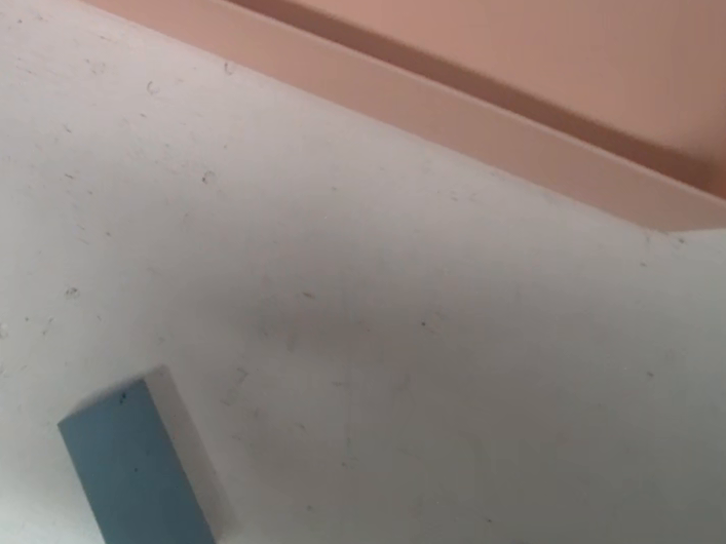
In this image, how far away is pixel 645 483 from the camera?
8.72 inches

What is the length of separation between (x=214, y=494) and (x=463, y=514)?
0.066 m

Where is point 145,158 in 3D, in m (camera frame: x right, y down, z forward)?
(-0.063, -0.031, 0.194)

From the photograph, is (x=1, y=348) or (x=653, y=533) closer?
(x=1, y=348)

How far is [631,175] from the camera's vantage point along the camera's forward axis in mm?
194

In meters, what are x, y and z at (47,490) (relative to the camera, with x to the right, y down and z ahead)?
(-0.082, 0.054, 0.173)

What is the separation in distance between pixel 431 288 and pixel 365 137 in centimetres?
4.5

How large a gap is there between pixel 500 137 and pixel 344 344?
0.066 m

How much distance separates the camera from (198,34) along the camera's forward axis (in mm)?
188

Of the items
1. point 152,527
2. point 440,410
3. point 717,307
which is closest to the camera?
point 152,527

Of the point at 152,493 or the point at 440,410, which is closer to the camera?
the point at 152,493

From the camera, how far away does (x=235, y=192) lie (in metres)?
0.200

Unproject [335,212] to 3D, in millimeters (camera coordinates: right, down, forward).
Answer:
(-9, -16, 208)

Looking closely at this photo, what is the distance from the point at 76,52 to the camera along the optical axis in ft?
0.631

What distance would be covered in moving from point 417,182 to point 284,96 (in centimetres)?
4.5

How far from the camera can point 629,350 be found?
0.227 metres

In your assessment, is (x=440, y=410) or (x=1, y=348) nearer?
(x=1, y=348)

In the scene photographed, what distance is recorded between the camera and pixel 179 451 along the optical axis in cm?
18.5

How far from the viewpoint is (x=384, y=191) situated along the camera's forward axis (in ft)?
0.699

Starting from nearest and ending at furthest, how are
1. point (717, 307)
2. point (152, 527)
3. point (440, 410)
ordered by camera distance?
point (152, 527), point (440, 410), point (717, 307)

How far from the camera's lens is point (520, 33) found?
0.233m

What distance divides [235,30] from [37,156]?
0.067 m
